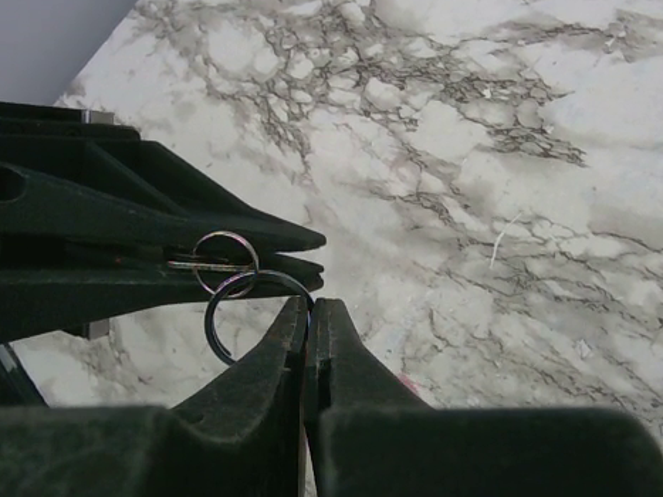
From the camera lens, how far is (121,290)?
0.469 feet

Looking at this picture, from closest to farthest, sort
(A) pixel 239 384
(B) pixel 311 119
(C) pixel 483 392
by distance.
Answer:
(A) pixel 239 384 → (C) pixel 483 392 → (B) pixel 311 119

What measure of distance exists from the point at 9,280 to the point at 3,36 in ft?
1.975

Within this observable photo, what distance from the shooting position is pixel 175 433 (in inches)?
1.36

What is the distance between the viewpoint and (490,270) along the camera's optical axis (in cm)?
34.8

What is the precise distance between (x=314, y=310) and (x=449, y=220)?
255mm

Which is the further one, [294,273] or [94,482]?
[294,273]

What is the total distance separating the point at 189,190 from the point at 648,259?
261 millimetres

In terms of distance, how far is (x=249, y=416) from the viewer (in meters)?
0.075

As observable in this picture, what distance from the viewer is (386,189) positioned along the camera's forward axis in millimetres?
403

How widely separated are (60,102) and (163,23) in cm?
15.2

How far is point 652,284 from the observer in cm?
30.5

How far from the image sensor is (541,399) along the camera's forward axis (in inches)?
12.11

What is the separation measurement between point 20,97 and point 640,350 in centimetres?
68.0

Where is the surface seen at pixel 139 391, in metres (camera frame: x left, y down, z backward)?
(0.146, 0.109, -0.429)

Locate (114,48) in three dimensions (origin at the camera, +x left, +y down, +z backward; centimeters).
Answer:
(24.8, -22.7, -63.3)

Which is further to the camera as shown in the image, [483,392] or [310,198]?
[310,198]

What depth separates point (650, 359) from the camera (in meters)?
0.292

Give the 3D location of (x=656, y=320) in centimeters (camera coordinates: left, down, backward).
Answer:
(-17.5, 3.9, -29.7)

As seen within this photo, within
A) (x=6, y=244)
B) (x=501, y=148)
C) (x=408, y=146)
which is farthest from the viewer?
(x=408, y=146)

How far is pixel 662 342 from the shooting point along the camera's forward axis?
0.959ft

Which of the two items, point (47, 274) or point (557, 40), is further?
point (557, 40)
